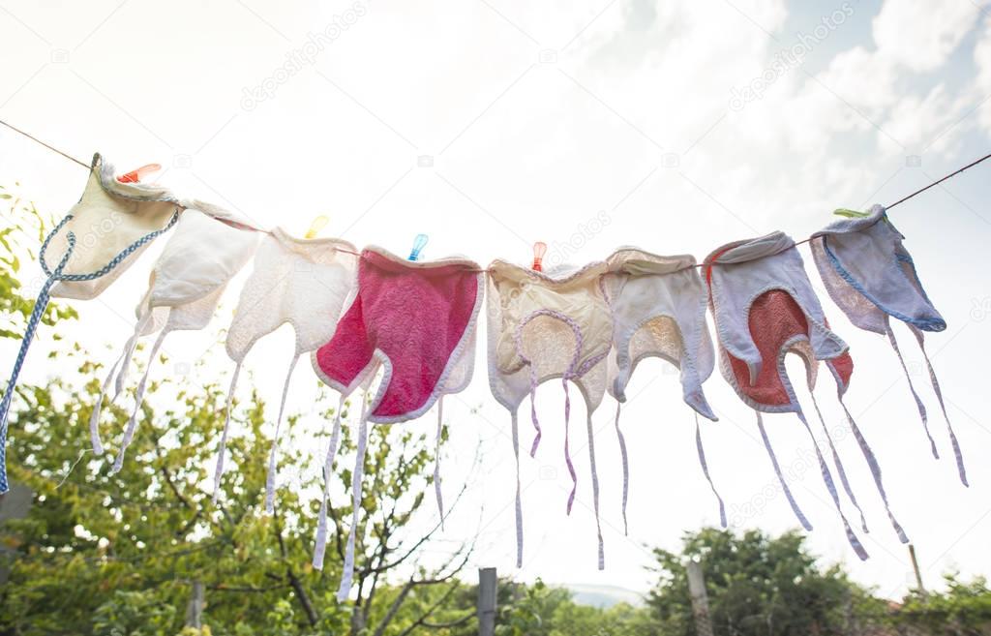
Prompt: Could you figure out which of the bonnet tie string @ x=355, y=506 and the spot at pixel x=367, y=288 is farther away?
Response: the spot at pixel x=367, y=288

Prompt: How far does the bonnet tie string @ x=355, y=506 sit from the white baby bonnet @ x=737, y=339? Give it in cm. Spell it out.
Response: forty-seven centimetres

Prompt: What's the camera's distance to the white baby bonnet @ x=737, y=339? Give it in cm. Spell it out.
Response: eighty-two centimetres

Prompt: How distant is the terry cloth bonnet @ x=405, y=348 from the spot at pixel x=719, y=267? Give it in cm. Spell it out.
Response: forty centimetres

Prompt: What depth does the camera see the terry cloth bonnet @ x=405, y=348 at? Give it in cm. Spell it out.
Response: eighty-two centimetres

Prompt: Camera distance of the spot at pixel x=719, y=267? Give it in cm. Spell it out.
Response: eighty-eight centimetres

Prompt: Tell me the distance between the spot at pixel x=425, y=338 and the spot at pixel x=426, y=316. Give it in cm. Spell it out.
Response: three centimetres

